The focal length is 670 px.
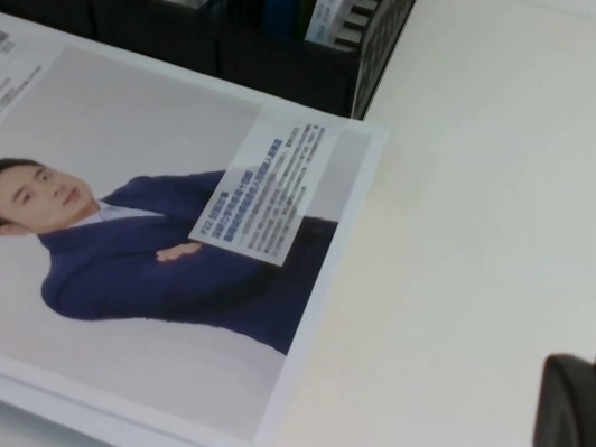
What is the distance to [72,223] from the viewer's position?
1.163 feet

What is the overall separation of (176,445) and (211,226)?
0.115m

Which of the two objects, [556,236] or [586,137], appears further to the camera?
[586,137]

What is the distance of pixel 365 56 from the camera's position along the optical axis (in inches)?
16.09

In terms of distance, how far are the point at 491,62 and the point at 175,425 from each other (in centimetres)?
40.3

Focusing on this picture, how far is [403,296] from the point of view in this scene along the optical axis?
0.396 metres

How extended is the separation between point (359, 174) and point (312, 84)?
0.211 feet

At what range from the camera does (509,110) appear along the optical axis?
51.5 centimetres

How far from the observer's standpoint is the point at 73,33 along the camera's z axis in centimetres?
44.5

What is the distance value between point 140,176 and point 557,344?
255 millimetres

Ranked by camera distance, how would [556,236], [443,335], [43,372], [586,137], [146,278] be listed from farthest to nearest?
1. [586,137]
2. [556,236]
3. [443,335]
4. [146,278]
5. [43,372]

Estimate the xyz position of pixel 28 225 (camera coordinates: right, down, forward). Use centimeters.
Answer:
(-13.8, 0.1, 35.1)

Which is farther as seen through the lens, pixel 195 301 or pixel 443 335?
pixel 443 335

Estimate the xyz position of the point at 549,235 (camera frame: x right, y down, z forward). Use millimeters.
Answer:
(163, 8, 434)

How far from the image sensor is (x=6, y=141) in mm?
389

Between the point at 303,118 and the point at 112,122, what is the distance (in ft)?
0.373

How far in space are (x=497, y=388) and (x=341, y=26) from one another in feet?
0.811

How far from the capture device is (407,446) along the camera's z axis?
1.111 ft

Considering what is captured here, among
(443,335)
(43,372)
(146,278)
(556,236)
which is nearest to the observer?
(43,372)

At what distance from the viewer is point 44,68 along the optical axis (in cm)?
42.8

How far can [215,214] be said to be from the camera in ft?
1.199

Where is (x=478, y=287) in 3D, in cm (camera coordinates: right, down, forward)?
(10.9, 3.9, 40.4)

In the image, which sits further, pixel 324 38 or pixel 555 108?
pixel 555 108
